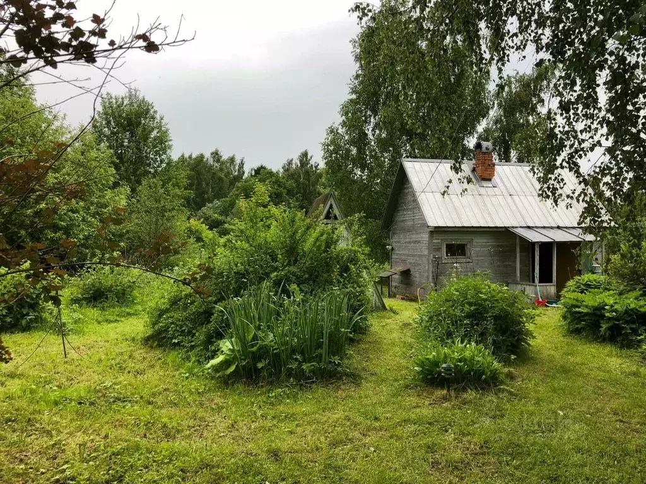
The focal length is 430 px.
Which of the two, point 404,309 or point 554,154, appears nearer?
point 554,154

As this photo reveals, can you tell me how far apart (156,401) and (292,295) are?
8.45 feet

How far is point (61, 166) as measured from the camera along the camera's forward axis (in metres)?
3.96

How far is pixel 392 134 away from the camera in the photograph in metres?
22.2

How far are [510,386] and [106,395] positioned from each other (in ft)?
15.2

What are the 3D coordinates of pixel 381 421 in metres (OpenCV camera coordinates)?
(0.57, 1.74, 4.20)

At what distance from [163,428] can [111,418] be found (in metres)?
0.58

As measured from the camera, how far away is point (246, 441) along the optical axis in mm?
3740

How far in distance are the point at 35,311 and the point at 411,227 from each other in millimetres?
12033

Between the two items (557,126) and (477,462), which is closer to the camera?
(477,462)

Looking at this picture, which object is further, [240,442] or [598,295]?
[598,295]

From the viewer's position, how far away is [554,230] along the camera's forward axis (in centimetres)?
1498

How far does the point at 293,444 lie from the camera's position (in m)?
3.68

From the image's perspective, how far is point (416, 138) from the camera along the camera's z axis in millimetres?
5641

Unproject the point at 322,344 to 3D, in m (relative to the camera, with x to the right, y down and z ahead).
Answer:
(0.00, 1.32, 5.61)

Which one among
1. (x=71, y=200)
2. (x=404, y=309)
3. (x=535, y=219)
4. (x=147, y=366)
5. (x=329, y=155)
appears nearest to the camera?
(x=71, y=200)

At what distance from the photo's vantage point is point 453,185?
15.8 metres

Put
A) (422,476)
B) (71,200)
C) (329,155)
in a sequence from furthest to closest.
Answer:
(329,155)
(422,476)
(71,200)

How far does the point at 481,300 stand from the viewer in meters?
6.79

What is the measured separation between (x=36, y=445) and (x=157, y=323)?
11.9 ft

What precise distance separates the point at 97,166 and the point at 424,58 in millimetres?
3651

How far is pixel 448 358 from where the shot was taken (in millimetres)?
5207

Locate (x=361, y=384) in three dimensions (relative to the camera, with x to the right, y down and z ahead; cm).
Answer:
(46, 173, 526)
